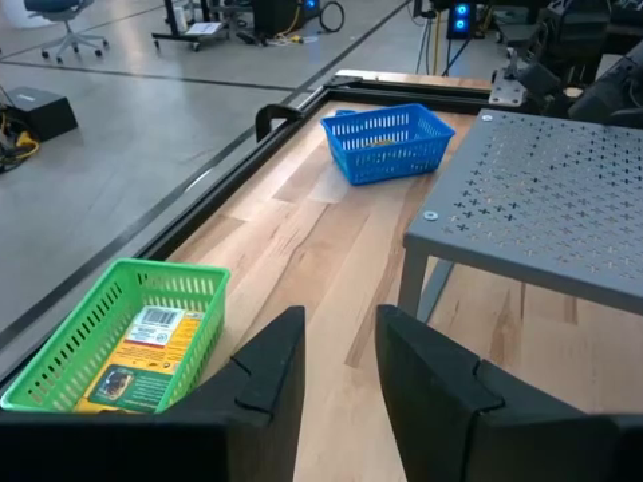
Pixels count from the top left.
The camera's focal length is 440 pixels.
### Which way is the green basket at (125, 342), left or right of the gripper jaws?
Relative to my fingers, the green basket at (125, 342) is on my left.

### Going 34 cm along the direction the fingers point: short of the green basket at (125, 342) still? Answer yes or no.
no

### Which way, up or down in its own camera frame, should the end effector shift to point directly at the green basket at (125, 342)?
Seen from the hand camera, aiming at the green basket at (125, 342) calls for a shift down.

